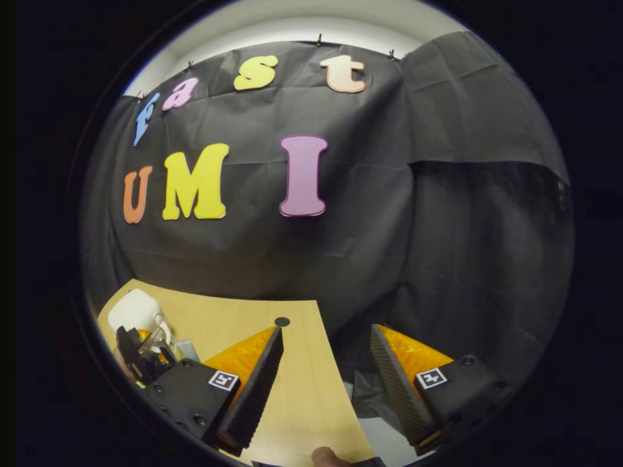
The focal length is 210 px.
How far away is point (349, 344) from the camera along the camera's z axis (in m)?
0.853

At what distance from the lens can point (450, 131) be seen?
52.5 centimetres

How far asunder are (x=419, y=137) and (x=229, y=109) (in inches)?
31.17

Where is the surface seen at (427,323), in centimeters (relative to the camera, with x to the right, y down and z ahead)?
(48.8, 44.1, 68.1)

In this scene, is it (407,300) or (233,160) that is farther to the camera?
(407,300)

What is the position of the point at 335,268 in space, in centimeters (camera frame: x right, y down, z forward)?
(9.3, 15.2, 76.4)

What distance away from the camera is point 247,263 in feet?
2.379

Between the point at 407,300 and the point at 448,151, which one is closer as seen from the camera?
the point at 448,151

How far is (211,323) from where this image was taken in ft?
1.836

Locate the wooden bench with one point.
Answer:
(300, 395)

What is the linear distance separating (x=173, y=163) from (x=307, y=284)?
2.570 ft

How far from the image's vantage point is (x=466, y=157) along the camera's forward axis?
1.619 ft

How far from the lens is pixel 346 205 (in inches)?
28.65

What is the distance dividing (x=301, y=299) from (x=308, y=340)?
0.838 feet

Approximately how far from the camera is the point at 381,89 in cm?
62.6

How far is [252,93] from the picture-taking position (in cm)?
60.8

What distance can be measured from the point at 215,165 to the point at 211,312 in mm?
609

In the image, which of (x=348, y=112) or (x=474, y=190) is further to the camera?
(x=348, y=112)
